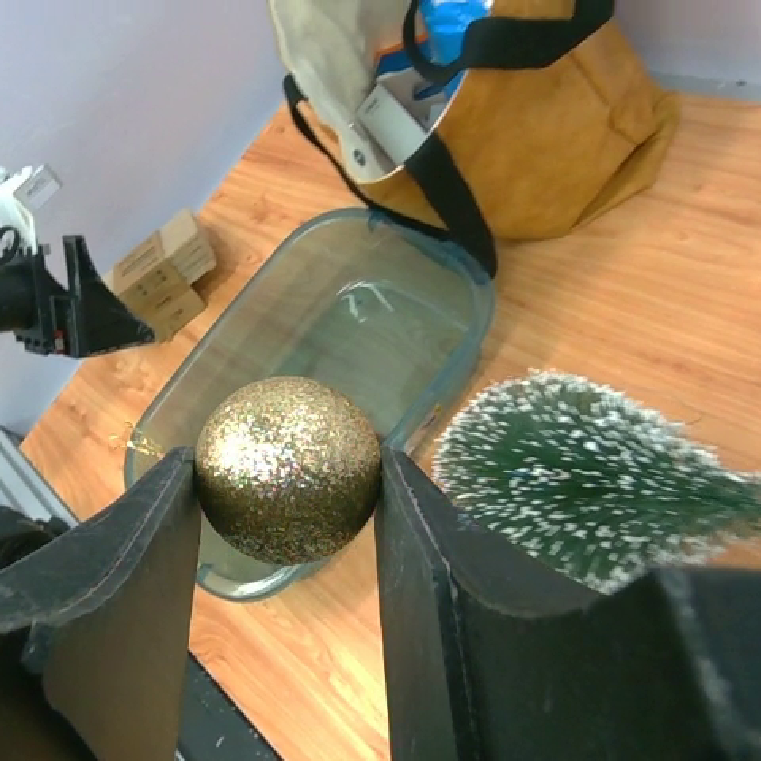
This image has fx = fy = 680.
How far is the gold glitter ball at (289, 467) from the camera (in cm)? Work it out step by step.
Real size ≈ 3.8 cm
Opposite edges: (289, 378), (289, 565)
Apparent size = 565 − 378 = 187 px
Distance = focal length × real size ÷ apparent size = 680 × 3.8 ÷ 187 = 13.8 cm
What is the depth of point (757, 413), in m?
0.498
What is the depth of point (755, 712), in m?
0.030
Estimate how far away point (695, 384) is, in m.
0.526
